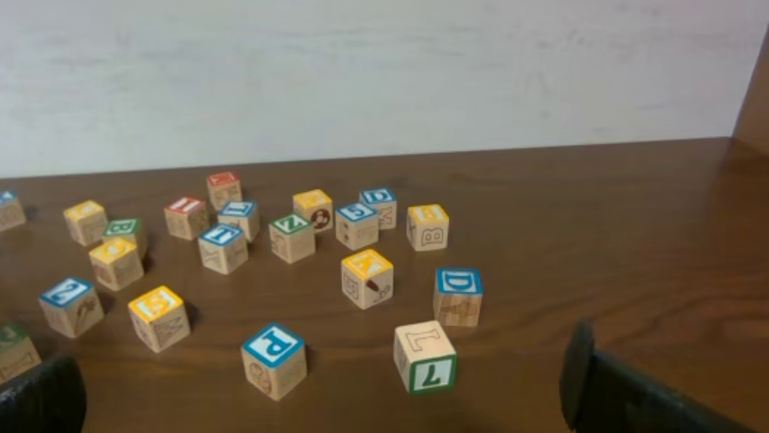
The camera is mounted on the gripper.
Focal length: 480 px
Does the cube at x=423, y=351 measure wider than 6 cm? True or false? False.
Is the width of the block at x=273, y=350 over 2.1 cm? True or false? True.
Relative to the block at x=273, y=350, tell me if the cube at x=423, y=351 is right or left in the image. Right.
